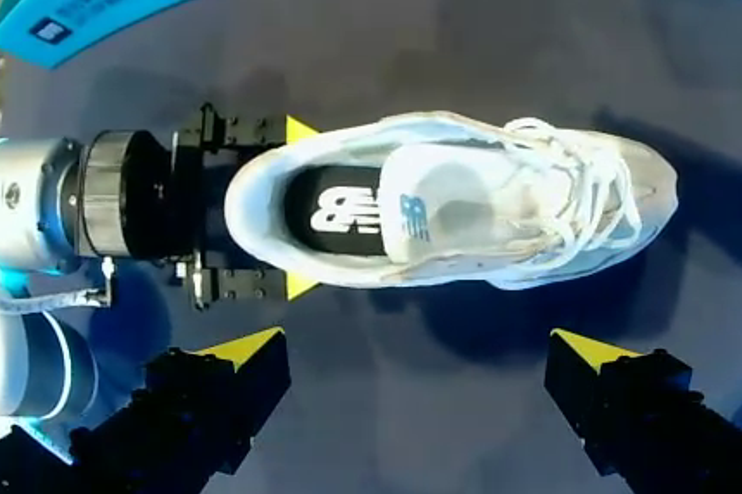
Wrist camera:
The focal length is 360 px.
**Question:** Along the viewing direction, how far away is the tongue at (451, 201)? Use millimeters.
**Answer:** Depth: 191 mm.

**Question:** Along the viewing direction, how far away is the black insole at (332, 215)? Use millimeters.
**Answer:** Depth: 229 mm.

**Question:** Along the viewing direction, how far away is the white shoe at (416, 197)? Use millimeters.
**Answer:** Depth: 189 mm.

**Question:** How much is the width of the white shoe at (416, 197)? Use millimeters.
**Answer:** Close to 79 mm.

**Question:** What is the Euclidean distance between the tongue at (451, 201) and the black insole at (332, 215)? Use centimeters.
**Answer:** Best guess: 8.2 cm.

